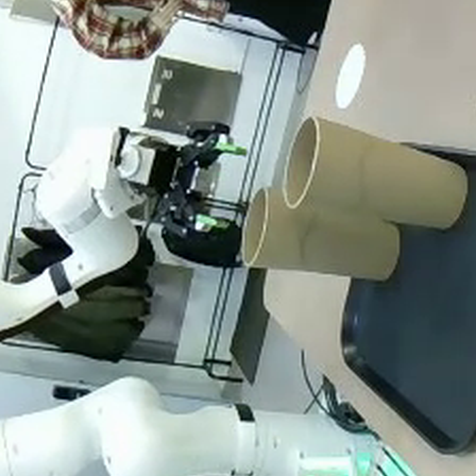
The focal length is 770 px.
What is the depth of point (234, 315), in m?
4.691
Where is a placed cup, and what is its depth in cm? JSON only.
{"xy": [355, 173], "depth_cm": 66.0}
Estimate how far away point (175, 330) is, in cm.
461.6
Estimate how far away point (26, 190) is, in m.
4.126
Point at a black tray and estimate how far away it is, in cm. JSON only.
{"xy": [426, 332], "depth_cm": 75.2}
